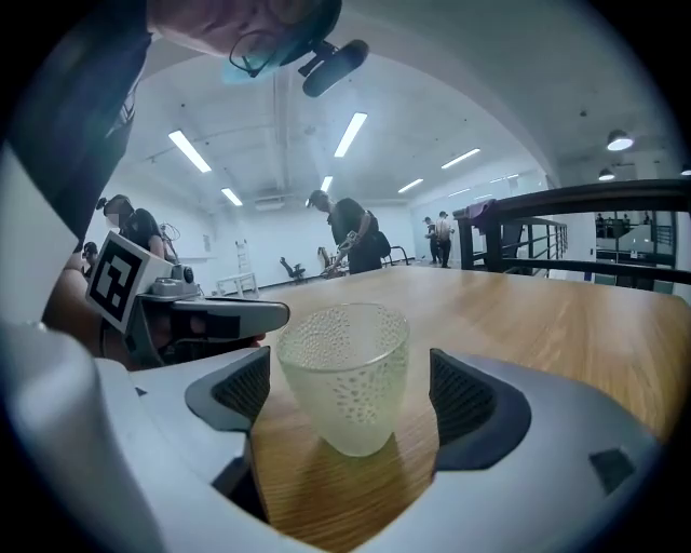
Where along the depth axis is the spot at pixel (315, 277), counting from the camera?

5.93 metres

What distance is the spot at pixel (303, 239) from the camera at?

5.67 metres

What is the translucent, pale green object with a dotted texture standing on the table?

A cup

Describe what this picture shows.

A translucent textured cup stands on a wooden table between the jaws of a gripper, with several people in a bright white room behind it.

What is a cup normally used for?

A cup is normally used for holding drinks.

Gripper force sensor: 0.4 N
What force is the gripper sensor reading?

The gripper force sensor is reading 0.4 N.

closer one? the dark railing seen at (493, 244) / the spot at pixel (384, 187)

The dark railing seen at (493, 244)

